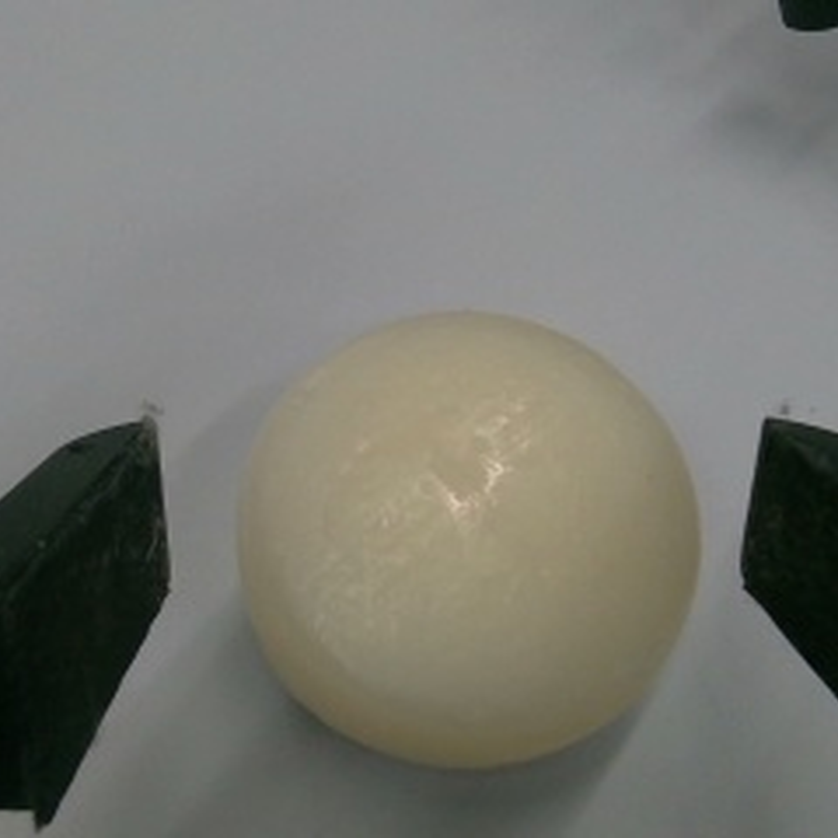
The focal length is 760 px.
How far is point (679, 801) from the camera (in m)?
0.117
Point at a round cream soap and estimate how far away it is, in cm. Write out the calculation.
Position in the image: (473, 535)
Opposite edges: (239, 541), (696, 541)
Span in pixels = 696 - 239 = 457 px
Actual span ≈ 6.4 cm
Distance from the camera = focal length * actual span / span in pixels = 760 * 6.4 / 457 = 10.6 cm
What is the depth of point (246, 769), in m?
0.118
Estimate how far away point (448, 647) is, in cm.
9.5
